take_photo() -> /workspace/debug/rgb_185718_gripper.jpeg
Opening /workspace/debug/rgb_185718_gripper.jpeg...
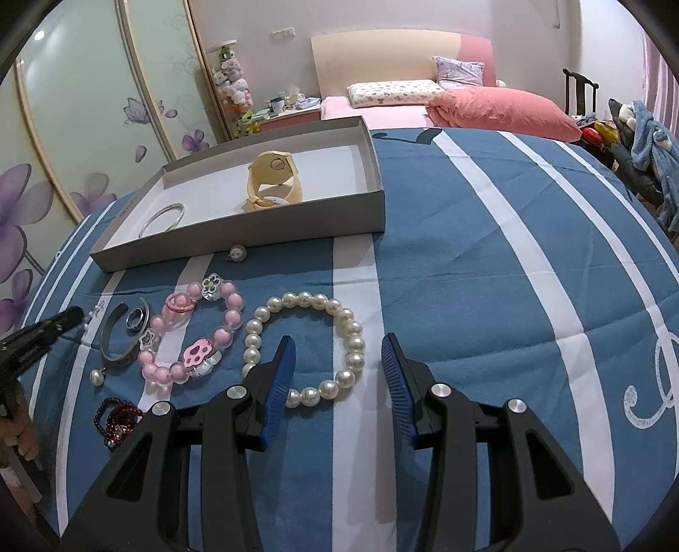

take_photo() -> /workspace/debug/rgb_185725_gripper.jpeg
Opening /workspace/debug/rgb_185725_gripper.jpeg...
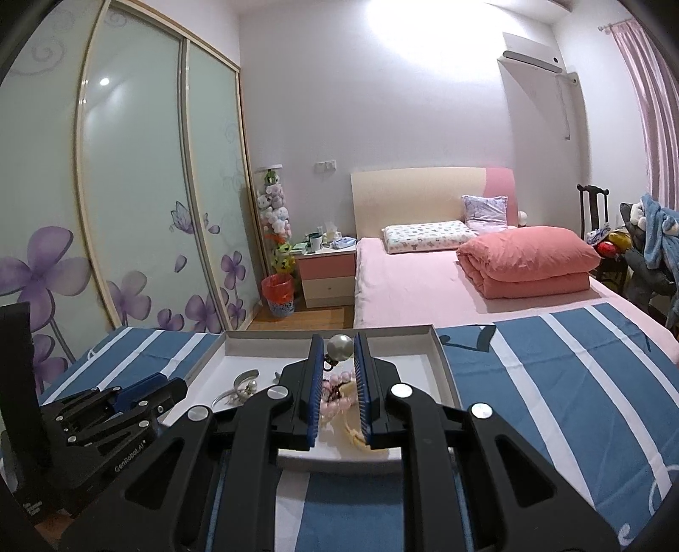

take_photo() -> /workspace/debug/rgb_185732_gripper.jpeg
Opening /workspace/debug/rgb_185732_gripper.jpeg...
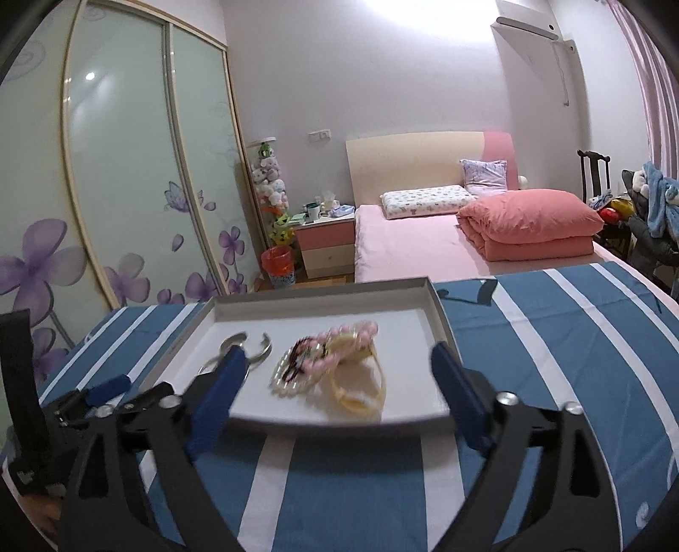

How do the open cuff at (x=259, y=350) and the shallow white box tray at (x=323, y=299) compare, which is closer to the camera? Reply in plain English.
The open cuff is closest.
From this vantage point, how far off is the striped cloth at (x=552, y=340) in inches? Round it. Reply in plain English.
About 9 in from the camera.
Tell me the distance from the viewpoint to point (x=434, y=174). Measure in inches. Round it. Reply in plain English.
Approximately 75 in.
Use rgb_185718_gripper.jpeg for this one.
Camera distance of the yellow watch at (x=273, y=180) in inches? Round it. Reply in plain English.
Somewhere near 10 in.
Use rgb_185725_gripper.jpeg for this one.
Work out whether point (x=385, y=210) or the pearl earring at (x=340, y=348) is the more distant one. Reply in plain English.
My answer is point (x=385, y=210).
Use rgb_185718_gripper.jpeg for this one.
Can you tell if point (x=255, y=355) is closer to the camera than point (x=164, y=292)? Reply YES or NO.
YES.
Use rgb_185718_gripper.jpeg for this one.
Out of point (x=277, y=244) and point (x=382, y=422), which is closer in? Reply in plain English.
Point (x=382, y=422) is closer.
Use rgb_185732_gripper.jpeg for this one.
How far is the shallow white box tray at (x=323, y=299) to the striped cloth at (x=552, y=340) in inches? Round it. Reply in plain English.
approx 12 in
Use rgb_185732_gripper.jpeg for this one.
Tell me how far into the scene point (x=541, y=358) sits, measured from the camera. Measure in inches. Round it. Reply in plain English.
Looks like 8 in.
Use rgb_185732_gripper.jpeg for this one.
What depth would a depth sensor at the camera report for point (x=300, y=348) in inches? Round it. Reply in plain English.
It's 11 in away.
